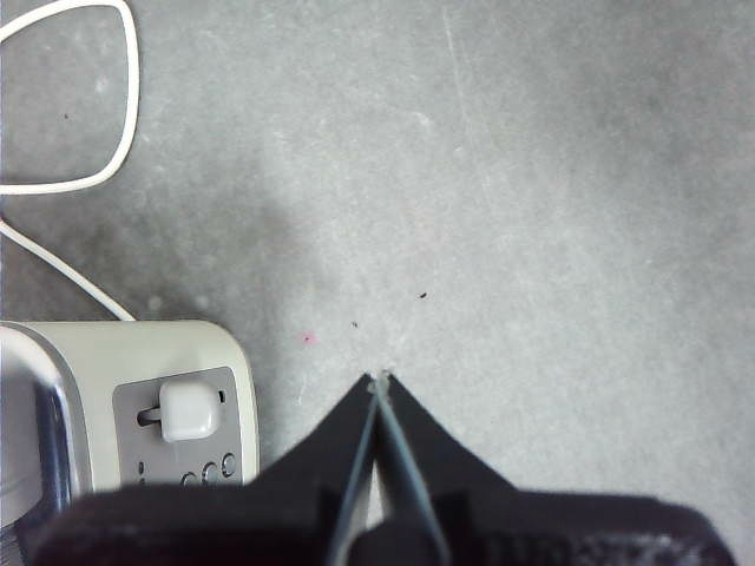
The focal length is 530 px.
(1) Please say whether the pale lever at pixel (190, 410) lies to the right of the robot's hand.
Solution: no
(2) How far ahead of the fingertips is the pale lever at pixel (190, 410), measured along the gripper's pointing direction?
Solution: about 10.0 centimeters
